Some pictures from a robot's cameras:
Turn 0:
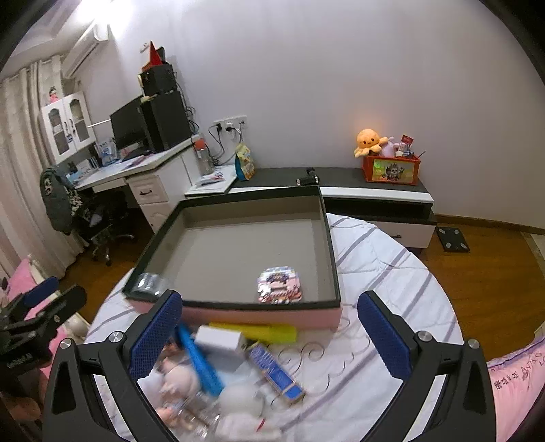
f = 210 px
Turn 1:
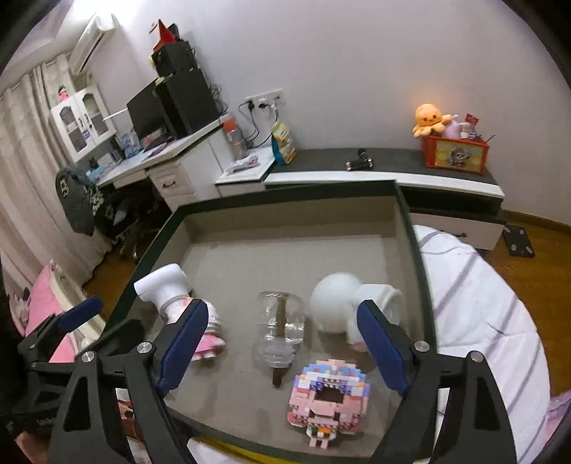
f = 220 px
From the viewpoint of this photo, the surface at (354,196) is two hundred twenty millimetres away.
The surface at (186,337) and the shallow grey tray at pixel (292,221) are one hundred ninety-five millimetres apart.
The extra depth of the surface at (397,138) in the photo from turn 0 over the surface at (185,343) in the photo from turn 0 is eight hundred twenty millimetres.
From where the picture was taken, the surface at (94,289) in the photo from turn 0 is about one thousand two hundred eighty-five millimetres away.
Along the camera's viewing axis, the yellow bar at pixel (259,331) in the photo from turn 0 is two hundred eight millimetres out.
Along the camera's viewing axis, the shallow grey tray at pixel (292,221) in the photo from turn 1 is two hundred fifty-eight millimetres out.
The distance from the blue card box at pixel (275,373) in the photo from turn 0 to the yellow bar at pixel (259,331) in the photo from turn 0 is fifty millimetres.
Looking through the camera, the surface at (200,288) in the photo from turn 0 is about two hundred eighty-nine millimetres away.
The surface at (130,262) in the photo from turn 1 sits one thousand six hundred forty-one millimetres from the camera.
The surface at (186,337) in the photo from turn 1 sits eighty-five millimetres from the camera.
